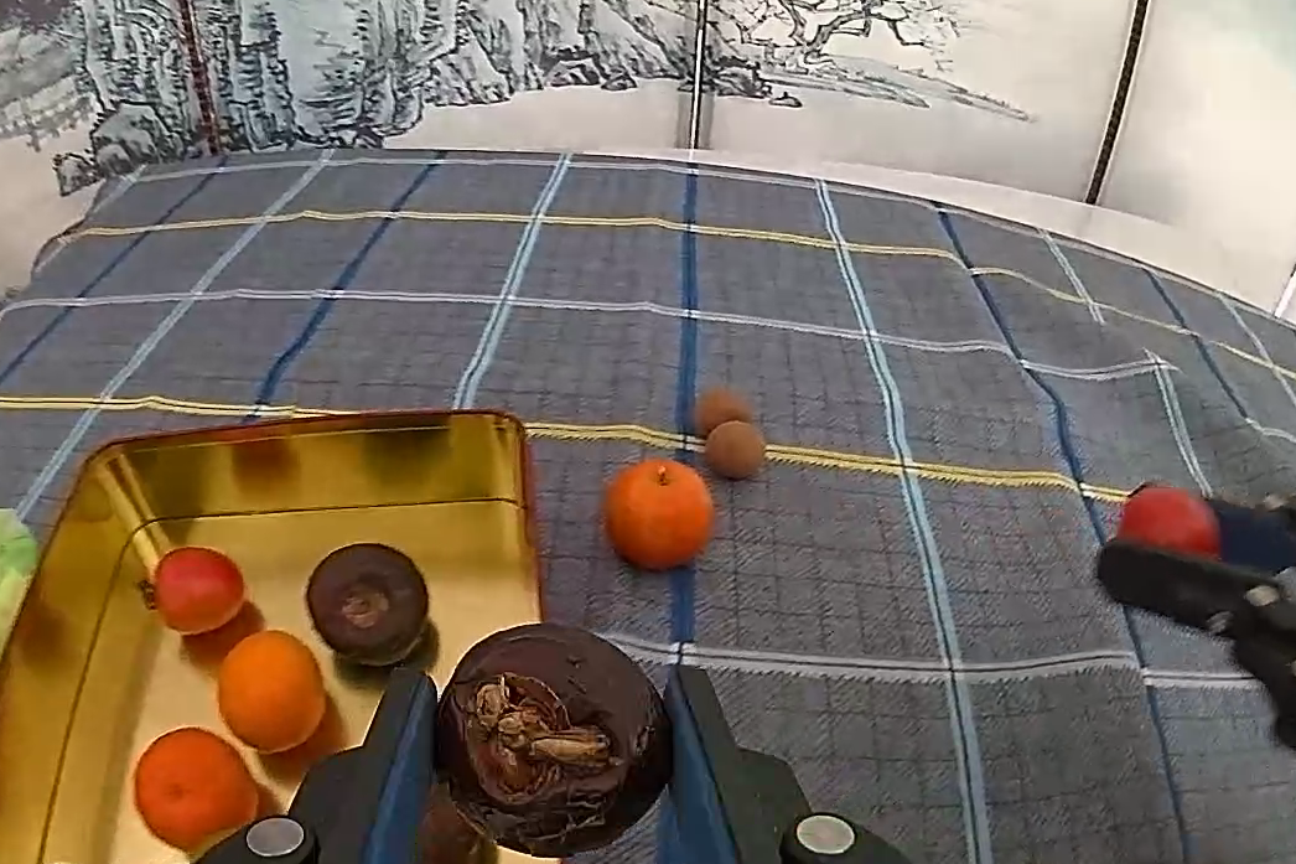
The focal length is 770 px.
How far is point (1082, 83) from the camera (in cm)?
59.7
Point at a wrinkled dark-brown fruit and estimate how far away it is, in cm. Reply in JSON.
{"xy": [553, 748], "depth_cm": 10.3}
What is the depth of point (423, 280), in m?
0.440
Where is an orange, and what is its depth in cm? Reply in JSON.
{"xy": [270, 681], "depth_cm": 21.8}
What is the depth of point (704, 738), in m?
0.097
